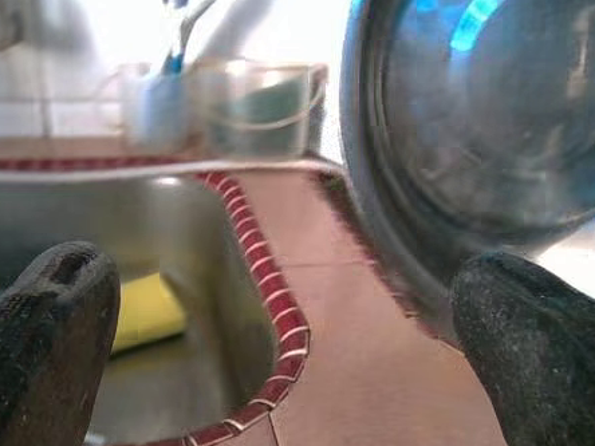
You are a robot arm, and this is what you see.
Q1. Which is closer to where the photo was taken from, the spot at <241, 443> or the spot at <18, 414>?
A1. The spot at <18, 414> is nearer the lens.

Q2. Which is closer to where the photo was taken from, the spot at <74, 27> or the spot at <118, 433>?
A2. The spot at <118, 433> is nearer the lens.

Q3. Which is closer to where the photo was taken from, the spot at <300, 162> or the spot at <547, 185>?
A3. The spot at <547, 185> is nearer the lens.

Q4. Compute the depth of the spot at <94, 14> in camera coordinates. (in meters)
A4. The camera is 0.508 m from the spot at <94, 14>.

